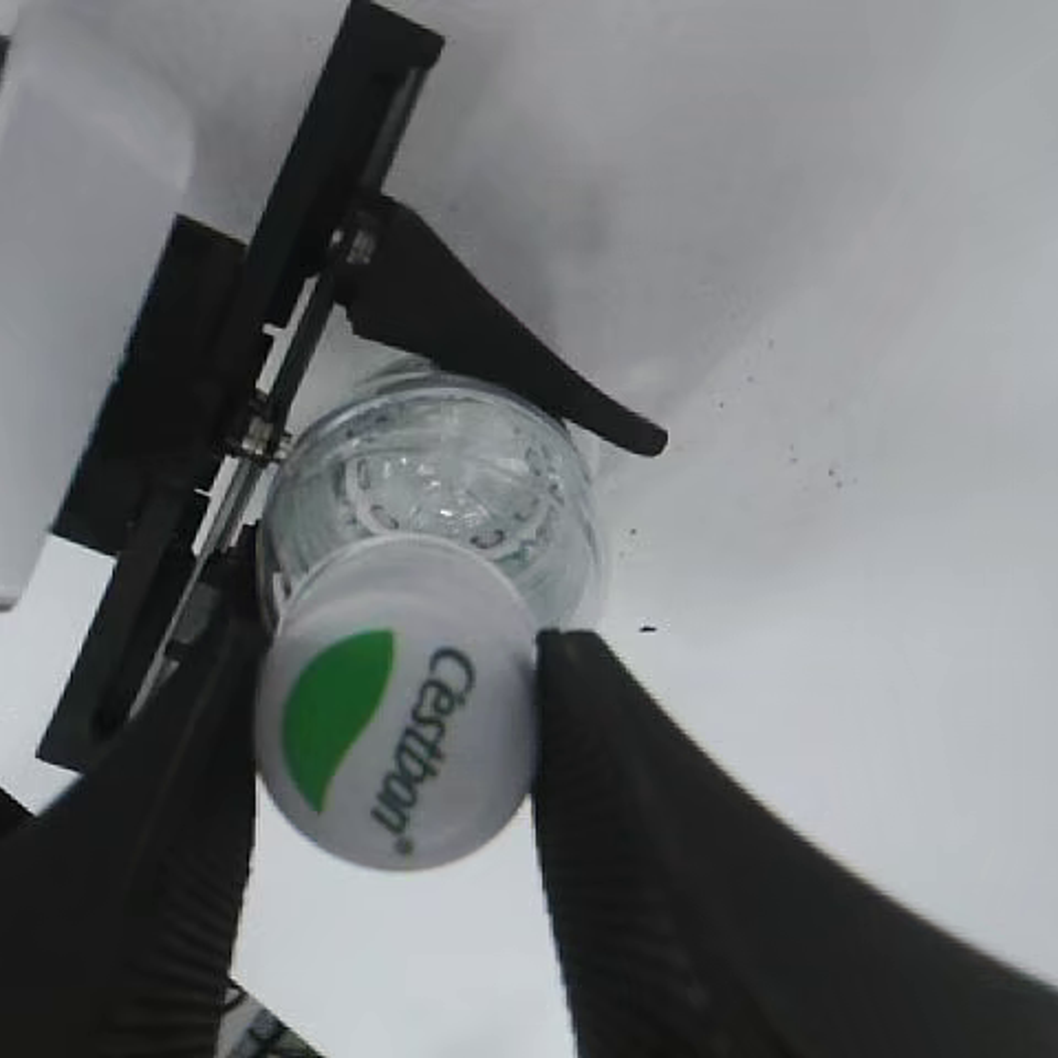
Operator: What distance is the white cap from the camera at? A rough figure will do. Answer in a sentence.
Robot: The camera is 11 centimeters from the white cap.
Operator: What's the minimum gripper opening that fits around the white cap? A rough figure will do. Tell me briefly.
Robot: Roughly 3 centimeters.
